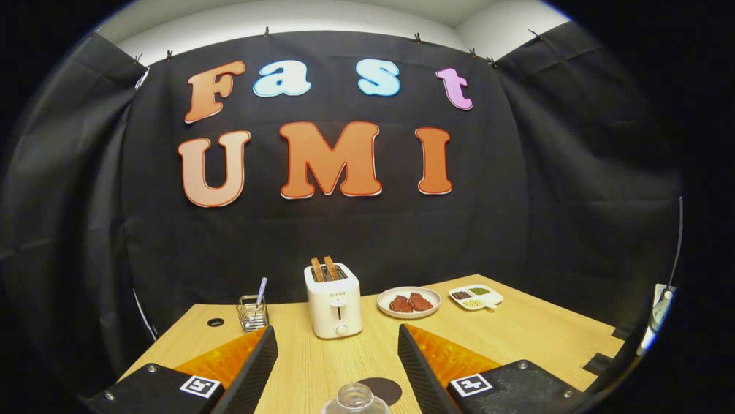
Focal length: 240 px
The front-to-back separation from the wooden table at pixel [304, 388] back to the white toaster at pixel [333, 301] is 17.6 centimetres.
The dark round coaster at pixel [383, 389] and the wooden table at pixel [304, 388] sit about 13.8 centimetres from each other.
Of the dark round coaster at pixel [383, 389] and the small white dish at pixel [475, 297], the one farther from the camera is the small white dish.
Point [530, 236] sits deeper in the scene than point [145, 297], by 43.4 centimetres.
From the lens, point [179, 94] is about 66.7 centimetres away.
